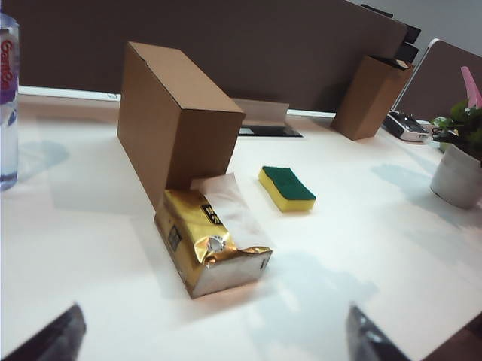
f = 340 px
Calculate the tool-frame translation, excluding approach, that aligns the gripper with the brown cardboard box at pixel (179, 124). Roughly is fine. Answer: left by 0.08 metres, down by 0.06 metres
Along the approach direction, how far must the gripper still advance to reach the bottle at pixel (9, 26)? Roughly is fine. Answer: 0.31 metres
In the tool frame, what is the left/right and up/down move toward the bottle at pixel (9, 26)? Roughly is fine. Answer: left by 0.23 metres, up by 0.05 metres
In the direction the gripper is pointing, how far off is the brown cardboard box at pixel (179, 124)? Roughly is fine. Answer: 0.33 metres
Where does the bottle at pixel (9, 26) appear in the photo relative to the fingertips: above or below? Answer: above
